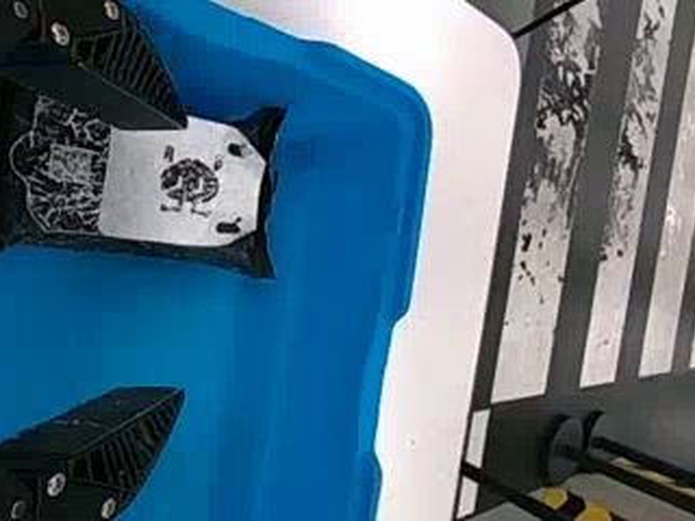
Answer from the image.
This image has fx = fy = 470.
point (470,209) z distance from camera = 39.2 cm.
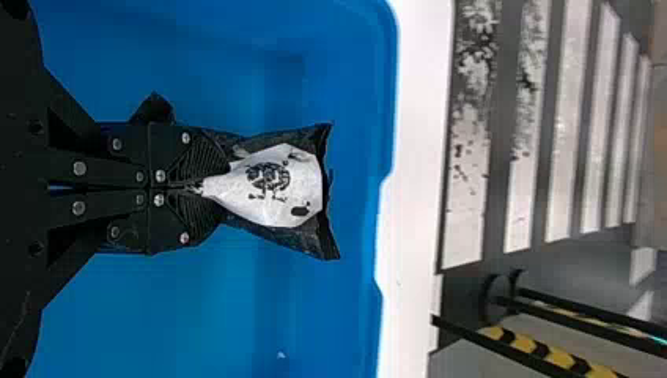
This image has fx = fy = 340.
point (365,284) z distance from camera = 24.5 cm.
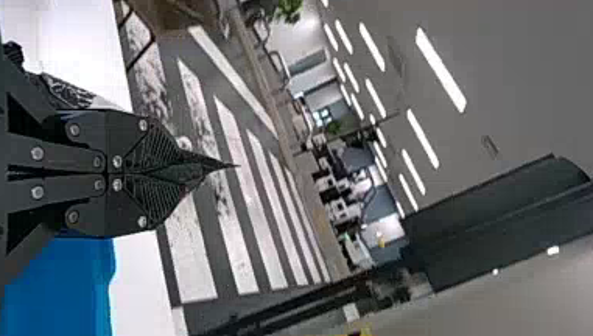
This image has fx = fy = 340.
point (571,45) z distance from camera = 227.5 cm.
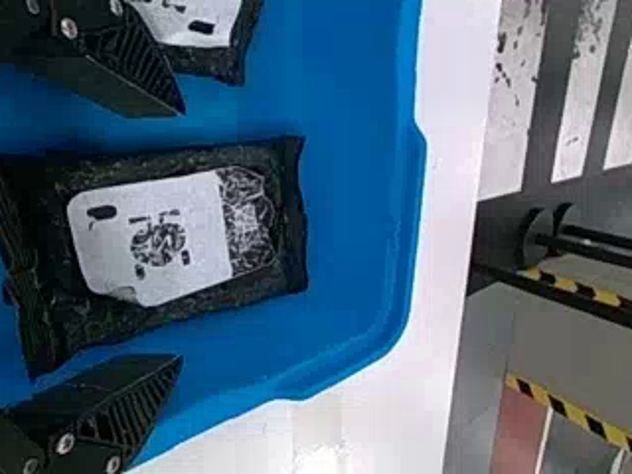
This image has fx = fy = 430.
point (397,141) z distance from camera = 20.7 cm.
